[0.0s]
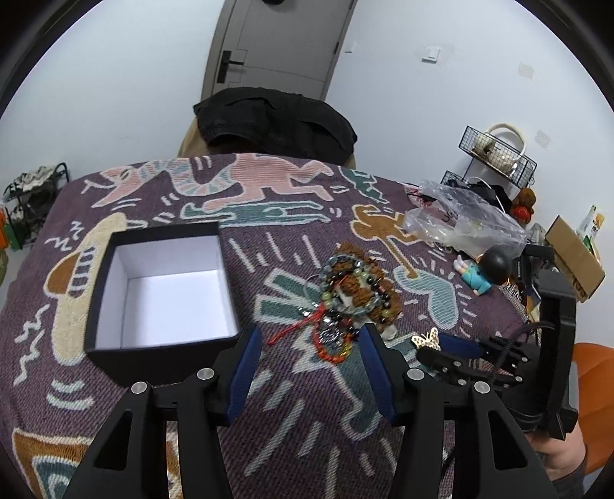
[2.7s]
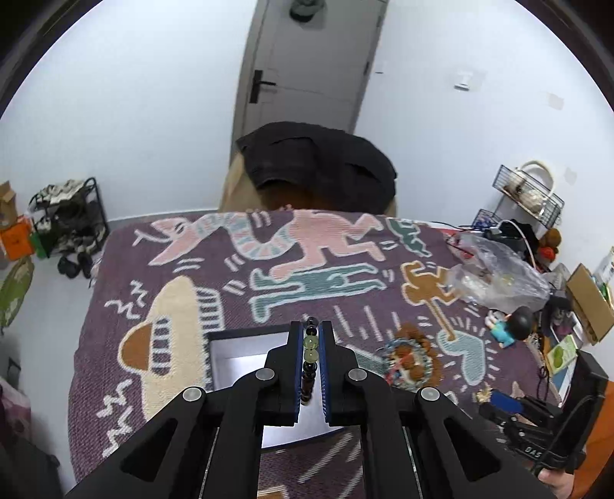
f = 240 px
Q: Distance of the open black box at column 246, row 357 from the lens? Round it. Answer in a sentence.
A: The open black box at column 246, row 357 sits about 25 cm away.
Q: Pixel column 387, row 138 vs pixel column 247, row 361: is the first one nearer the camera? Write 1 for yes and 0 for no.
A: 0
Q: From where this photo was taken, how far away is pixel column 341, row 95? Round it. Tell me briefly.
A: 135 cm from the camera.
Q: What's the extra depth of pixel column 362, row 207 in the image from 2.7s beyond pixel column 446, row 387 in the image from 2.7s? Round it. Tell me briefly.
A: Approximately 38 cm.
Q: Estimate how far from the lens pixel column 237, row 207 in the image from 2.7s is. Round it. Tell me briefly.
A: Maybe 58 cm.
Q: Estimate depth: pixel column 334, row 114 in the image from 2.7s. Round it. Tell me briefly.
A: Maybe 145 cm.
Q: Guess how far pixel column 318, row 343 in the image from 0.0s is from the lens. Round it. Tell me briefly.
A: The depth is 19 cm.
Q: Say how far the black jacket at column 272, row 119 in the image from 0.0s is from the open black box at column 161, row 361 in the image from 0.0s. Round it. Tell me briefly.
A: Around 64 cm.
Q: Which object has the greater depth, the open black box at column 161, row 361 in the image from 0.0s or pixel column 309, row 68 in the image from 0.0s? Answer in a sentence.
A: Pixel column 309, row 68 in the image from 0.0s is further away.
